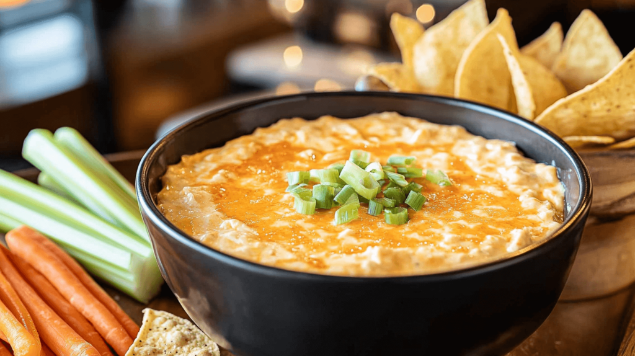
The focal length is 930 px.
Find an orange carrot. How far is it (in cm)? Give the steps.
Pixel: (87, 282)
Edge pixels: (25, 226), (138, 332)
Apparent size = sqrt((138 - 25)**2 + (332 - 226)**2) = 155 px
Actual size ~ 6.1 cm
Depth = focal length * actual size / apparent size = 930 * 6.1 / 155 = 36.6 cm
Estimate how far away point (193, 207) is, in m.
0.322
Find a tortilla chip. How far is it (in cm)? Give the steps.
Pixel: (487, 66)
Edge pixels: (479, 102), (501, 8)
Apparent size = sqrt((501 - 479)**2 + (102 - 8)**2) = 97 px
Actual size ~ 4.4 cm
Depth = focal length * actual size / apparent size = 930 * 4.4 / 97 = 42.2 cm
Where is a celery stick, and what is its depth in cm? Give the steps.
Pixel: (80, 180)
Edge pixels: (26, 137), (148, 238)
Apparent size = sqrt((148 - 26)**2 + (238 - 137)**2) = 158 px
Actual size ~ 7.0 cm
Depth = focal length * actual size / apparent size = 930 * 7.0 / 158 = 41.2 cm
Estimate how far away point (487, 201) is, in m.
0.326
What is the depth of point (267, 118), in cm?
38.7
